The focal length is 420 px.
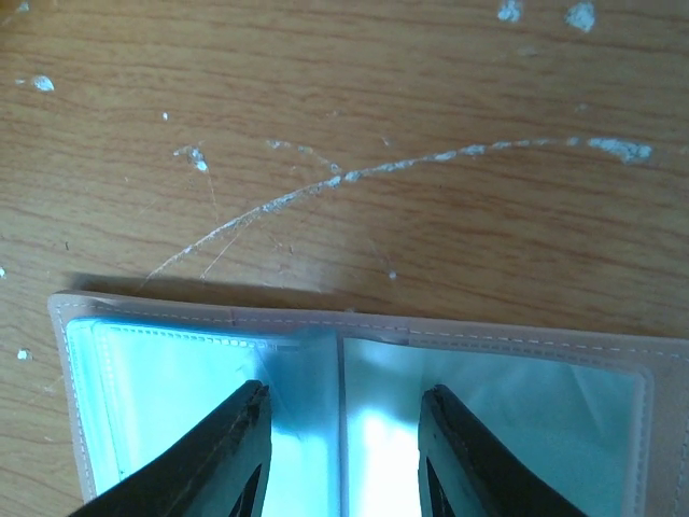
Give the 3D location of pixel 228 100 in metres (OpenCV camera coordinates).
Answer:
(-0.027, -0.036, 0.097)

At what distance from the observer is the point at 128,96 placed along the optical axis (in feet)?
0.339

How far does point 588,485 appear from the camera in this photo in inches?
3.67

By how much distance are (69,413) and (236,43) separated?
0.407ft

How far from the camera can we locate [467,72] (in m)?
0.082

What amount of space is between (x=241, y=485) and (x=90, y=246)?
80mm

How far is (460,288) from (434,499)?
4.2 centimetres

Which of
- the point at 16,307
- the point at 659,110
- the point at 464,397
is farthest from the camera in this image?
the point at 16,307

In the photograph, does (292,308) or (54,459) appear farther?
(54,459)

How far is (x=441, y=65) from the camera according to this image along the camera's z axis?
8.3 cm

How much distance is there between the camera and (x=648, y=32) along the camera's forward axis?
0.073 m

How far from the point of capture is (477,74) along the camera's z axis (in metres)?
0.082

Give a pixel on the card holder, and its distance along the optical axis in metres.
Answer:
(205, 320), 0.112 metres

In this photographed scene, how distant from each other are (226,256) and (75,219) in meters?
0.048

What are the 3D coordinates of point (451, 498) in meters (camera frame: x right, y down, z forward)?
(0.017, 0.039, 0.067)

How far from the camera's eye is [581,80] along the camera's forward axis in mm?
77

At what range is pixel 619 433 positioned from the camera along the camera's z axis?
3.52 inches

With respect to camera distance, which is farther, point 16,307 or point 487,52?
point 16,307
